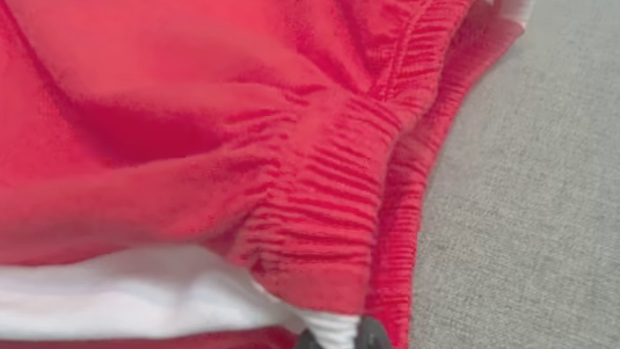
At which pixel can you see the garment, and how far away, in cm? It may not be in the frame, in which case answer 'N/A'.
Answer:
(114, 92), 17.1 cm
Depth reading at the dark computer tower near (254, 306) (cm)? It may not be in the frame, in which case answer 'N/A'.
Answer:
N/A
